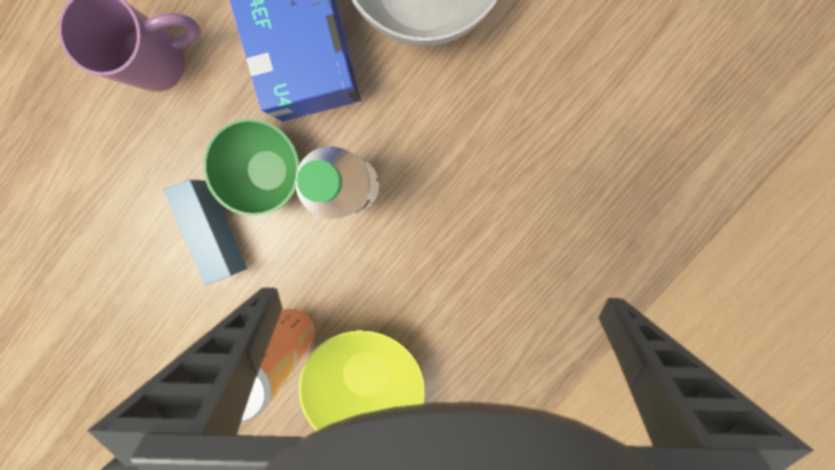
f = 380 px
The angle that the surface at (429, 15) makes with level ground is 0°.
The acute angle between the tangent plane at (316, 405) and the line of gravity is 42°.
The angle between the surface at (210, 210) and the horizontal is 89°.
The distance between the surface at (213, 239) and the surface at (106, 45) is 22cm.
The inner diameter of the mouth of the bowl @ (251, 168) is 9cm.
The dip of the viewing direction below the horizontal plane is 84°.
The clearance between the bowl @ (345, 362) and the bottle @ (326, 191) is 12cm.
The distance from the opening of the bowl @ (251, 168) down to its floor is 4cm.
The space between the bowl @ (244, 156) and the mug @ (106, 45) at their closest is 8cm.
